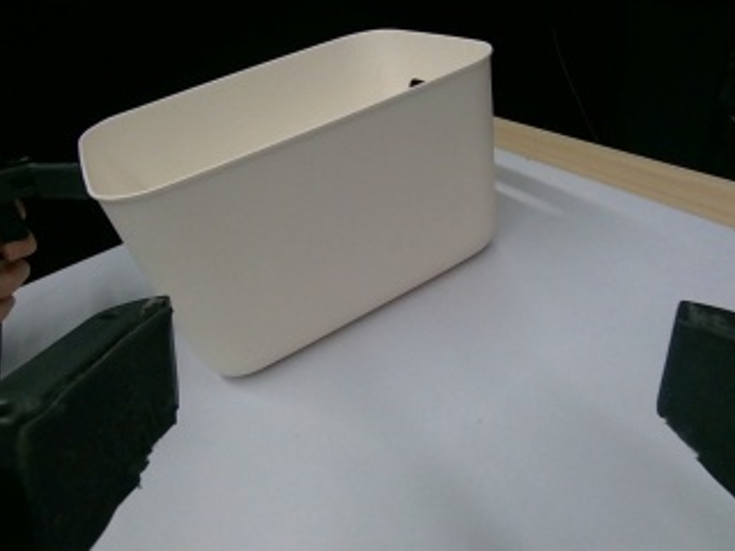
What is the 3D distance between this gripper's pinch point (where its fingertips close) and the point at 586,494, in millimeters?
175

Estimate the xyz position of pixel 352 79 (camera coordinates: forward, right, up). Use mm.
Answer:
(452, -14, 178)

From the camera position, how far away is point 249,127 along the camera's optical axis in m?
0.427

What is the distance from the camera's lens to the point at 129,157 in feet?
1.255

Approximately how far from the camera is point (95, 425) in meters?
0.067

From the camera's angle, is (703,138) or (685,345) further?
(703,138)

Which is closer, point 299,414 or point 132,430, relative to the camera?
point 132,430

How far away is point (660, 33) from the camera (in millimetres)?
1244

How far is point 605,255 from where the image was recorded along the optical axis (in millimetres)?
356

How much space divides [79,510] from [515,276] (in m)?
0.331

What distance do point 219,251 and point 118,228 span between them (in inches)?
2.04

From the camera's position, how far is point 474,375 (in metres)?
0.297

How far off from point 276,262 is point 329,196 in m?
0.050

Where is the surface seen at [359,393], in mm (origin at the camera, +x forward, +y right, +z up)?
(305, -5, -72)

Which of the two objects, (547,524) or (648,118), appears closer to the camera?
(547,524)

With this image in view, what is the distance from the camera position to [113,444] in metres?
0.071

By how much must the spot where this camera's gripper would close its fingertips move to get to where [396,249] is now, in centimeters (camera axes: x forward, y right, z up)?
(22.1, 1.0, 2.4)

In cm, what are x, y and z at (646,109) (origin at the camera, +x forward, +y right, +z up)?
(135.4, 76.0, 45.4)

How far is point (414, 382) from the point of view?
0.302 meters

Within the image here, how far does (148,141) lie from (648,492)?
1.301 feet

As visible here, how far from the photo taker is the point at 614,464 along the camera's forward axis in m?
0.236

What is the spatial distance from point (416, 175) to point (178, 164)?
211 mm

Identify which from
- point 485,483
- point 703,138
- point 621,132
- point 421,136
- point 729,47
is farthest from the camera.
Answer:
point 621,132

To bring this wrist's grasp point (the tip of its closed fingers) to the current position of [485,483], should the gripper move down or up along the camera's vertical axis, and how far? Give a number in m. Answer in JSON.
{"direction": "down", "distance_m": 0.095}

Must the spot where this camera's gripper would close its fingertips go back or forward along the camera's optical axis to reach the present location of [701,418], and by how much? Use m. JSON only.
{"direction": "back", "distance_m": 0.042}

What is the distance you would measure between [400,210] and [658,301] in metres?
0.171

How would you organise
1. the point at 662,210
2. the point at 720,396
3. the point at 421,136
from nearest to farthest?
the point at 720,396
the point at 421,136
the point at 662,210
